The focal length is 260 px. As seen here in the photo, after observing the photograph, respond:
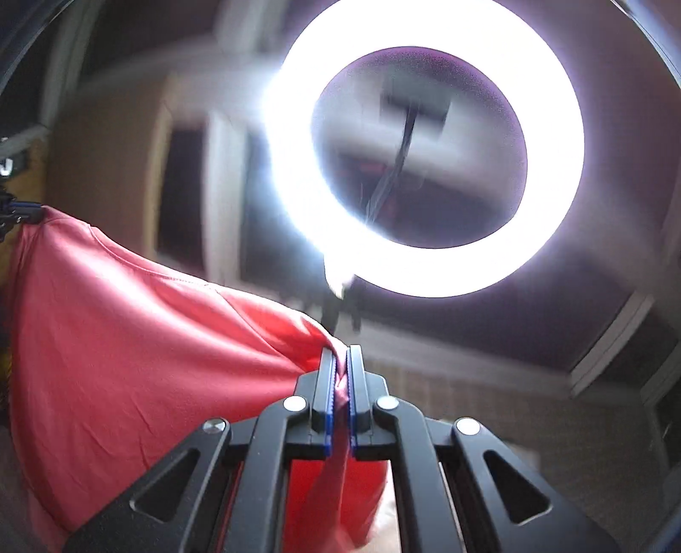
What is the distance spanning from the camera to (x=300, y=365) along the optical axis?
0.12 m

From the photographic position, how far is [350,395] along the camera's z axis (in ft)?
0.28

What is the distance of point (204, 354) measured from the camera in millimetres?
109

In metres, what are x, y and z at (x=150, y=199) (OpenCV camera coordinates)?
(-0.264, -0.117, 0.279)

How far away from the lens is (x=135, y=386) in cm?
9.9

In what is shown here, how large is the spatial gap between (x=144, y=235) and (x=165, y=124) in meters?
0.16

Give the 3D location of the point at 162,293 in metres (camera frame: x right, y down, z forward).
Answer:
(-0.097, 0.005, 0.119)

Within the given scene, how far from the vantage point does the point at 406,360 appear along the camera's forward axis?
446 mm

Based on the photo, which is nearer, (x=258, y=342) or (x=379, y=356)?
(x=258, y=342)

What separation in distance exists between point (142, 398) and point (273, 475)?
103mm

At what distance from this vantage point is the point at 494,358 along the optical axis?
478 millimetres

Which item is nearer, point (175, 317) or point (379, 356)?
point (175, 317)

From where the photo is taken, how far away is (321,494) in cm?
8.5

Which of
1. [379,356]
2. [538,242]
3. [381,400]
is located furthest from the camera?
[379,356]

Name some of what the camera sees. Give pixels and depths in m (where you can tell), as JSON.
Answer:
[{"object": "stretched red cloth garment", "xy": [149, 340], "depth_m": 0.104}, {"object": "ring light", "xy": [426, 149]}]

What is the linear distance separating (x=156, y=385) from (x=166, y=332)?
0.03 meters

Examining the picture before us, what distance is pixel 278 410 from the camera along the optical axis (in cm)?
7.0

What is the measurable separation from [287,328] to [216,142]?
0.33 metres
